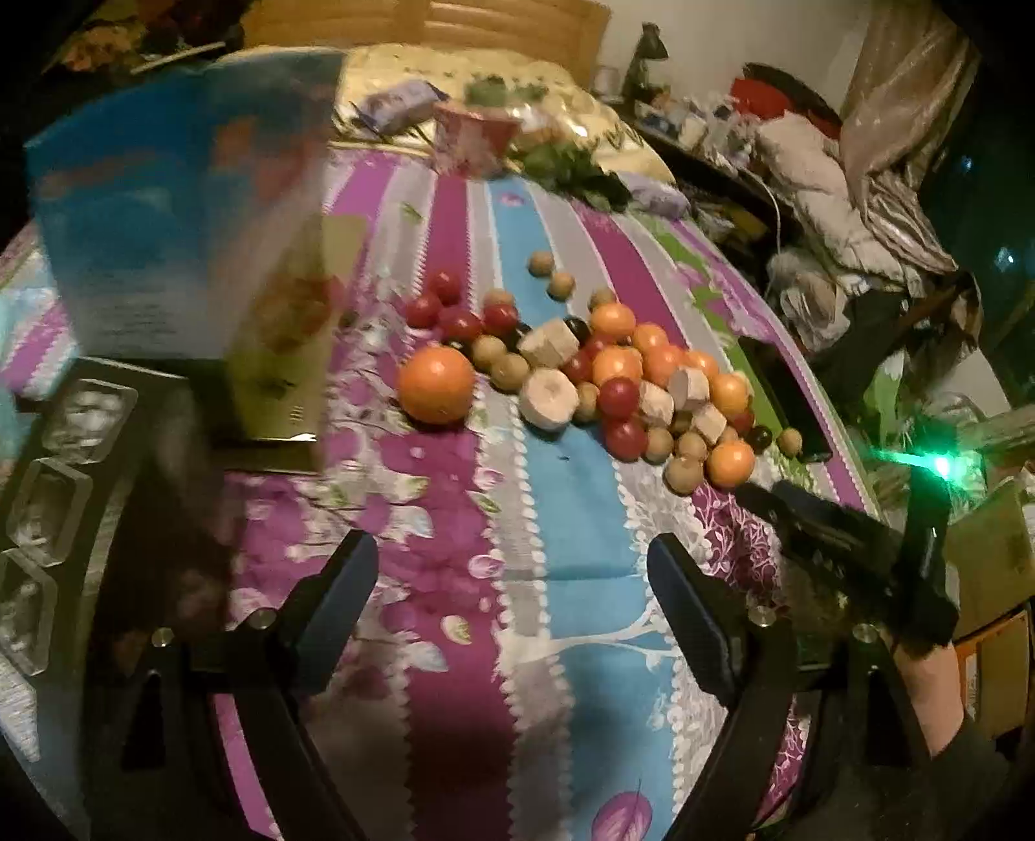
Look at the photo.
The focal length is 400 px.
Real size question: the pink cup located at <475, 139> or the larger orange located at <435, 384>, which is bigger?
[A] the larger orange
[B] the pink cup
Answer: [B]
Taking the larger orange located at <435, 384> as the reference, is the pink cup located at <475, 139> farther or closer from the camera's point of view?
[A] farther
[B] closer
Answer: [A]
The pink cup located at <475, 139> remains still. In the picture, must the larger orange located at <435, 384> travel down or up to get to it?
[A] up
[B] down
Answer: [A]
